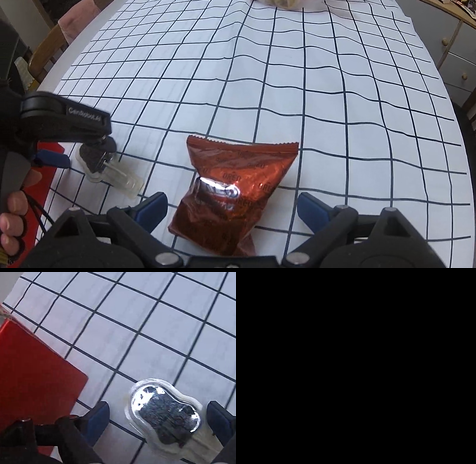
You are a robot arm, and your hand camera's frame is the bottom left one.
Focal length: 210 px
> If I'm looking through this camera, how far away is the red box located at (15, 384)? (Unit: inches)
about 3.9 in
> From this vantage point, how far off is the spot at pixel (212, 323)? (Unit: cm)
about 17.5 cm
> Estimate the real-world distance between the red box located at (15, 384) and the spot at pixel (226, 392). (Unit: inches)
about 6.0 in
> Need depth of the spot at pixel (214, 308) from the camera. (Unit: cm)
about 17.8 cm
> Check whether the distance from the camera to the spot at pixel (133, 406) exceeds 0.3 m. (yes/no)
no
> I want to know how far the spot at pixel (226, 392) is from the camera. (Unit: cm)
about 15.8 cm
